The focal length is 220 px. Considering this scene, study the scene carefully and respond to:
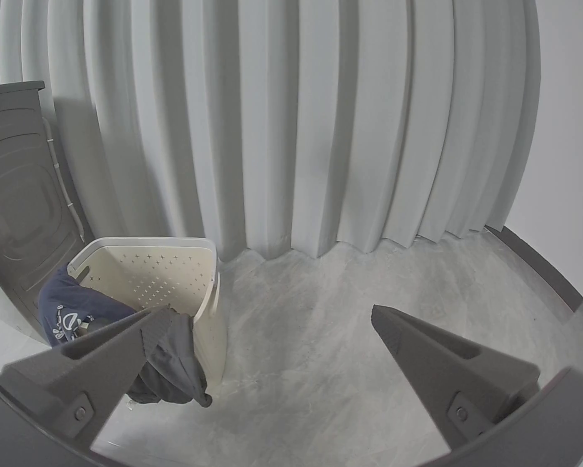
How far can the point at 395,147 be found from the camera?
729 millimetres

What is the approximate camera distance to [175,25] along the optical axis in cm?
43.6

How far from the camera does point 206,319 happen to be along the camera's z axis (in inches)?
14.60

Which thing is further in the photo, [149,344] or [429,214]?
[429,214]

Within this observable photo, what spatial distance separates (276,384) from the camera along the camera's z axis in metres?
0.555

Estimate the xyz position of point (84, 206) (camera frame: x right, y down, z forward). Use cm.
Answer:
(-87.6, -8.2, 67.8)

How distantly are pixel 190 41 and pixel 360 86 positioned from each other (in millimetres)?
613

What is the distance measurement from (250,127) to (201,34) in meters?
0.343

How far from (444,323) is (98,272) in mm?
1139

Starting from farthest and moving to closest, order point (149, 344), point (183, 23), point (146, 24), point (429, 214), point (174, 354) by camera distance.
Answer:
point (429, 214) > point (183, 23) > point (146, 24) > point (174, 354) > point (149, 344)

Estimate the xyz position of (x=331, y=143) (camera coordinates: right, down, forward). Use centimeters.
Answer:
(13.9, -29.8, 69.3)

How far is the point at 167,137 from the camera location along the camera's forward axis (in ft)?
2.001

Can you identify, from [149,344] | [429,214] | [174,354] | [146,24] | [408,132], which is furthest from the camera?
[429,214]

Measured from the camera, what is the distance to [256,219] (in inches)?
34.46

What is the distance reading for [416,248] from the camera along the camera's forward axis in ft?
3.531

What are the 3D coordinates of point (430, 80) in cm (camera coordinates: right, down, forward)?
(55.2, -54.9, 62.9)

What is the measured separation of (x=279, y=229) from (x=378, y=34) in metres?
0.826

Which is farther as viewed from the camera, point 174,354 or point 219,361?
point 219,361

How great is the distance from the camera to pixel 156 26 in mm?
394

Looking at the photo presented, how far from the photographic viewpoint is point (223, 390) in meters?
0.523

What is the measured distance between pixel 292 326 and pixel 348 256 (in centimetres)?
45.0

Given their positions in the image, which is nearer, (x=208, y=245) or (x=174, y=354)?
(x=174, y=354)

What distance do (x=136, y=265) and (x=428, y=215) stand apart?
1.233 metres
